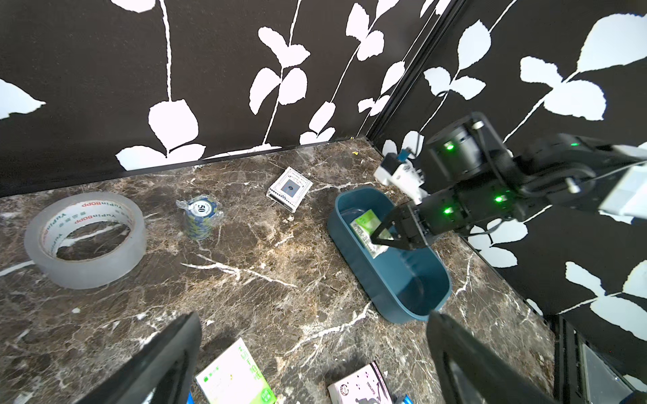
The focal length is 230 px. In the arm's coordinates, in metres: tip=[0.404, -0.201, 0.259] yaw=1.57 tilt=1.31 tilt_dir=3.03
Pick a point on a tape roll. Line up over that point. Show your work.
Tape roll: pixel (84, 209)
Where the gripper would land: (234, 403)
Offset right in the image ~ -0.230 m
Offset up in the image ~ 0.160 m
Image right, in the arm's axes = (cos(yaw), sin(yaw)) = (cos(1.57), sin(1.57)) = (0.001, 1.000)
Image up, in the arm's axes = (-sin(yaw), cos(yaw)) = (-1.000, 0.001)
Move = offset right * image right + offset up * image up = -0.230 * (0.001, 1.000) + 0.160 * (-1.000, 0.001) = (-0.160, -0.230) m
New position = tip + move = (0.404, -0.201) + (-0.160, -0.230) = (0.244, -0.431) m
Distance to move = sqrt((-0.160)**2 + (-0.230)**2) = 0.280 m
Lined up to begin with (within 0.02 m)? 0.280 >= 0.02, so no
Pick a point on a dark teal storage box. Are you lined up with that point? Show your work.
Dark teal storage box: pixel (405, 281)
Where the gripper would land: (234, 403)
Offset right in the image ~ 0.295 m
Offset up in the image ~ 0.190 m
Image right, in the arm's axes = (cos(yaw), sin(yaw)) = (cos(1.57), sin(1.57)) = (0.001, 1.000)
Image up, in the arm's axes = (-sin(yaw), cos(yaw)) = (-1.000, 0.001)
Move = offset right * image right + offset up * image up = 0.295 * (0.001, 1.000) + 0.190 * (-1.000, 0.001) = (-0.190, 0.295) m
New position = tip + move = (0.404, -0.201) + (-0.190, 0.295) = (0.214, 0.094) m
Distance to move = sqrt((-0.190)**2 + 0.295**2) = 0.351 m
Lined up (within 0.02 m)? 0.351 >= 0.02, so no
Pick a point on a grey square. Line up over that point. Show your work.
Grey square: pixel (290, 187)
Where the gripper would land: (234, 403)
Offset right in the image ~ 0.028 m
Offset up in the image ~ 0.320 m
Image right, in the arm's axes = (cos(yaw), sin(yaw)) = (cos(1.57), sin(1.57)) = (0.001, 1.000)
Image up, in the arm's axes = (-sin(yaw), cos(yaw)) = (-1.000, 0.001)
Move = offset right * image right + offset up * image up = 0.028 * (0.001, 1.000) + 0.320 * (-1.000, 0.001) = (-0.320, 0.028) m
New position = tip + move = (0.404, -0.201) + (-0.320, 0.028) = (0.084, -0.173) m
Distance to move = sqrt((-0.320)**2 + 0.028**2) = 0.321 m
Lined up to begin with (within 0.02 m)? 0.321 >= 0.02, so no
